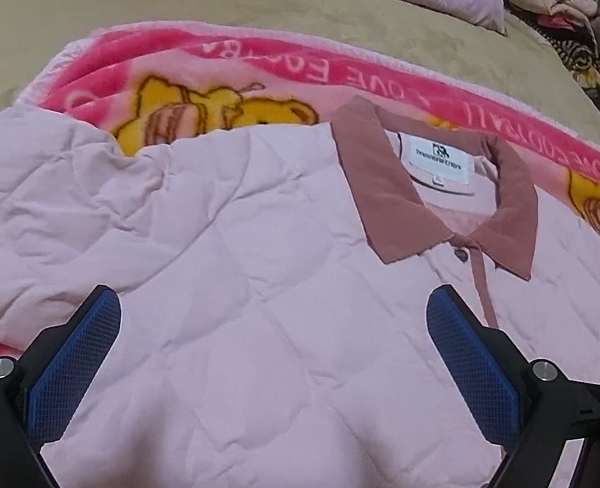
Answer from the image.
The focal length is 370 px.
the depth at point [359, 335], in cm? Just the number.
23
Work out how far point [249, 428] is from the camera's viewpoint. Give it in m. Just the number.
0.18
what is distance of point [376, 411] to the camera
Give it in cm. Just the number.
20
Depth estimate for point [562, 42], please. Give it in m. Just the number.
1.06
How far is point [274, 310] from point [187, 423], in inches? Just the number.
3
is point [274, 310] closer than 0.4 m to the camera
yes
